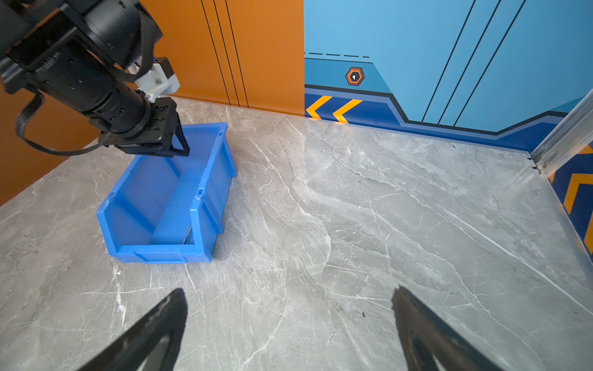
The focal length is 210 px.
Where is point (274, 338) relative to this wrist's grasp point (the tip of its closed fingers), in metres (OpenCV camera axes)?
(-0.021, 0.156, 0.194)

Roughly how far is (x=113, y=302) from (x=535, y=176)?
2.683ft

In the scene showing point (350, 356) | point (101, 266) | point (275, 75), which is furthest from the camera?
point (275, 75)

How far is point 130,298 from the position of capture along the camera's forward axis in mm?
333

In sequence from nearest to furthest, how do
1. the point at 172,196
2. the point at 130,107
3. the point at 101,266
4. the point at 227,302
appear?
the point at 130,107, the point at 227,302, the point at 101,266, the point at 172,196

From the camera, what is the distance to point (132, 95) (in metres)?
0.25

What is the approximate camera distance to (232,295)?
1.071 feet

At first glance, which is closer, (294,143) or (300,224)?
(300,224)

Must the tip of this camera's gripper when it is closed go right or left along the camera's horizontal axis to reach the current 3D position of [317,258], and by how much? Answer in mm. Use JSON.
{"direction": "right", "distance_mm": 47}

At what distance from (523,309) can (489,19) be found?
0.46 meters

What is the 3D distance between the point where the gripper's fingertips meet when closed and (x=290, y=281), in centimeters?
26.0

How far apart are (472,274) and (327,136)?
38.8 centimetres

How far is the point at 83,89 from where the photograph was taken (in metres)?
0.21

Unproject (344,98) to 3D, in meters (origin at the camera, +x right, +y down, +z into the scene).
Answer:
(0.151, -0.210, 0.578)

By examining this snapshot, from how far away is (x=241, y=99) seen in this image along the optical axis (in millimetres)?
704

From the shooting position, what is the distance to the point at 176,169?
48.2 cm

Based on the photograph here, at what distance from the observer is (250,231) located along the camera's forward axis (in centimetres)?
39.4

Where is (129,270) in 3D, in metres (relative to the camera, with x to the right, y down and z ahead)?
(-0.280, 0.148, 0.362)

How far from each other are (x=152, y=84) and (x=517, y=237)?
0.63m

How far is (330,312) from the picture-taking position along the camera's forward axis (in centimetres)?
30.3

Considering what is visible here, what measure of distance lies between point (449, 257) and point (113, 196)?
54.2 centimetres

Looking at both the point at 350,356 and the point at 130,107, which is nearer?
the point at 130,107

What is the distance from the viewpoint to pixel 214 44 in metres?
0.61

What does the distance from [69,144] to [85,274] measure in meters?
0.47

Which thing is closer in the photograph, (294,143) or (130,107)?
(130,107)

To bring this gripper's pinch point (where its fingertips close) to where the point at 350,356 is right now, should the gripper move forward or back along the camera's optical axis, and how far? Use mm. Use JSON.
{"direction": "forward", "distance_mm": 176}

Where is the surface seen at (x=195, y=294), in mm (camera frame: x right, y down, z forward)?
(-150, 172, 330)
